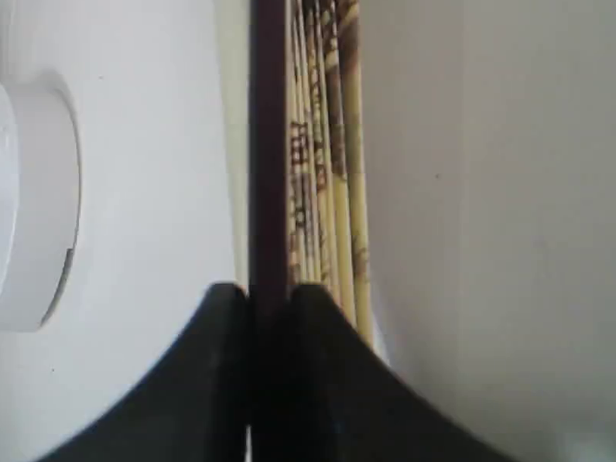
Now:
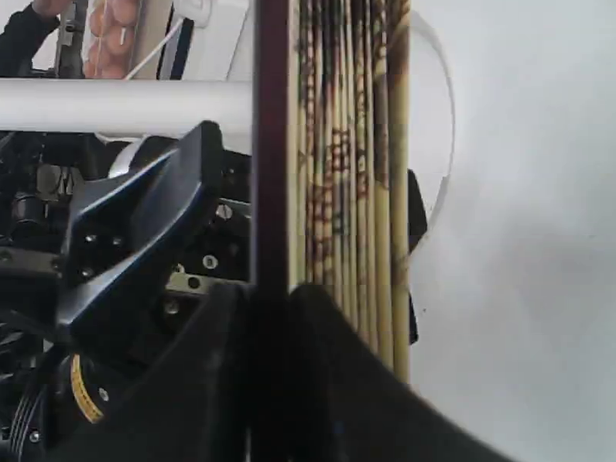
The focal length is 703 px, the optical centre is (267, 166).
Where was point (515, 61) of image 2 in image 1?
[114, 156]
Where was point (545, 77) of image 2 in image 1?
[128, 178]
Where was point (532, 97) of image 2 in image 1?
[121, 193]
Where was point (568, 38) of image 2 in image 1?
[141, 148]
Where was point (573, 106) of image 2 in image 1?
[140, 211]
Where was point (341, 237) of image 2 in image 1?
moved
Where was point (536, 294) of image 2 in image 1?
[112, 373]
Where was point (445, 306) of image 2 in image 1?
[64, 369]
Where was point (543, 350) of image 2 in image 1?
hidden
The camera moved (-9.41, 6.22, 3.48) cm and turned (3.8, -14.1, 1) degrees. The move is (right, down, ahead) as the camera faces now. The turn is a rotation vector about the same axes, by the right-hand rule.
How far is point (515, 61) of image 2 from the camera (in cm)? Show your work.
In image 1: (114, 156)
Lens distortion: small
Without the rotation = (114, 156) rotated by (-3.8, 14.1, -1) degrees = (290, 204)
Parallax in x = 290 - 515 = -225 px
Pixels from centre = 290 - 267 = 23 px
Depth = (focal length * move right - pixels from centre * move ahead) / parallax = (703 * (-9.41) - 23 * 3.48) / (-225) = (-6615.23 - 80.04) / (-225) = -6695.27 / (-225) = 29.8 cm
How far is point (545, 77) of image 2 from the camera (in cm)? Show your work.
In image 1: (128, 178)
Lens distortion: small
Without the rotation = (128, 178) rotated by (-3.8, 14.1, -1) degrees = (303, 225)
Parallax in x = 303 - 545 = -242 px
Pixels from centre = 303 - 267 = 36 px
Depth = (focal length * move right - pixels from centre * move ahead) / parallax = (703 * (-9.41) - 36 * 3.48) / (-242) = (-6615.23 - 125.28) / (-242) = -6740.51 / (-242) = 27.9 cm
